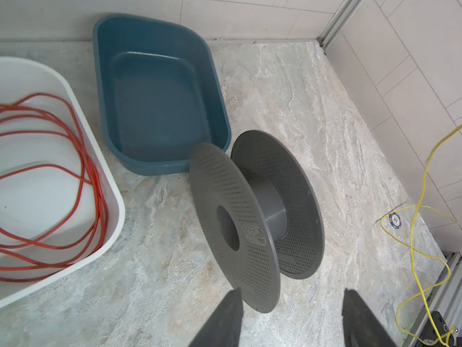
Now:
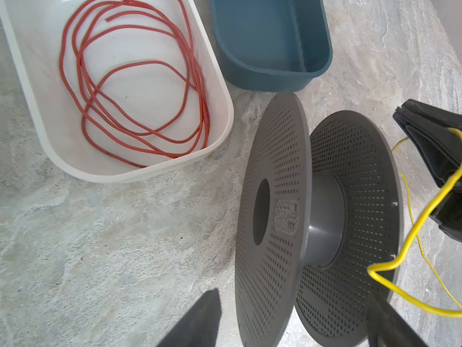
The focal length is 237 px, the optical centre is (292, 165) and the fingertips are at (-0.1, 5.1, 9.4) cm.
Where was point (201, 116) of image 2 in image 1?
[97, 211]
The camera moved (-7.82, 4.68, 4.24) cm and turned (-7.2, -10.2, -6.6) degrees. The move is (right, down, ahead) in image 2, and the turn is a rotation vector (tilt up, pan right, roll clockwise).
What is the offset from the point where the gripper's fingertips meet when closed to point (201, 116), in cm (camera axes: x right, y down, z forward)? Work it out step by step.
Match in image 1: (97, 211)
Lens distortion: small, but non-square pixels can throw off triangulation
Estimated depth ≈ 30.1 cm
Right of the camera ≈ -11.5 cm
Down from the camera ≈ -5.9 cm
From the fingertips = (right, down, depth) − fingertips = (-11.5, -5.9, 30.1) − (-0.1, 5.1, 9.4) = (-11.4, -11.0, 20.7) cm
Is that point where the fingertips would close? no
